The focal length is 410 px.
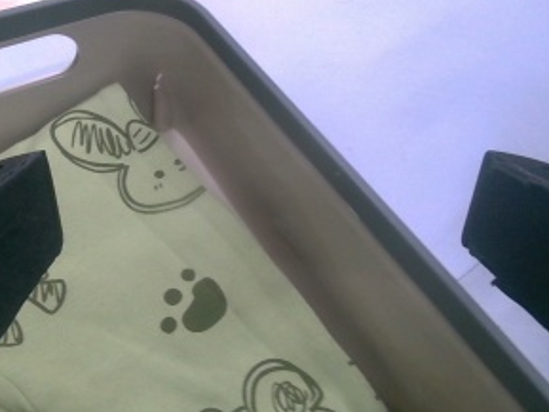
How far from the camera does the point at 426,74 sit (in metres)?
0.337

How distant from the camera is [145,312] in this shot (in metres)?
0.168

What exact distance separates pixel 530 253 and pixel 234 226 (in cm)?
13.0

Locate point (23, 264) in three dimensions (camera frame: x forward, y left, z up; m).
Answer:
(0.073, 0.047, -0.011)

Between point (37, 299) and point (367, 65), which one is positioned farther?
point (367, 65)

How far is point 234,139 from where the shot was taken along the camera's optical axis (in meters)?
0.203

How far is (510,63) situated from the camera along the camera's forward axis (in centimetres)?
36.7

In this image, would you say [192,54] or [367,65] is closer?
[192,54]

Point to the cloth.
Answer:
[211,299]

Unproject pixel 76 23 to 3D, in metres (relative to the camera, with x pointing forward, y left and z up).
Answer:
(0.182, 0.092, 0.085)

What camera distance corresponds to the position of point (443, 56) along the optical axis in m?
0.355

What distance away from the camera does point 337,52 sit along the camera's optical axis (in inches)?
13.05

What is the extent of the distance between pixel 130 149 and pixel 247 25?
0.570 ft

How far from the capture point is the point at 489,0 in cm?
41.7

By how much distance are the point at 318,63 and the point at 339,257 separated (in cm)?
19.5

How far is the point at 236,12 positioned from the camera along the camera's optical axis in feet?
1.093

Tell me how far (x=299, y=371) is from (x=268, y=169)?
3.44 inches

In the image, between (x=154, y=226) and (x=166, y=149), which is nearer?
(x=154, y=226)
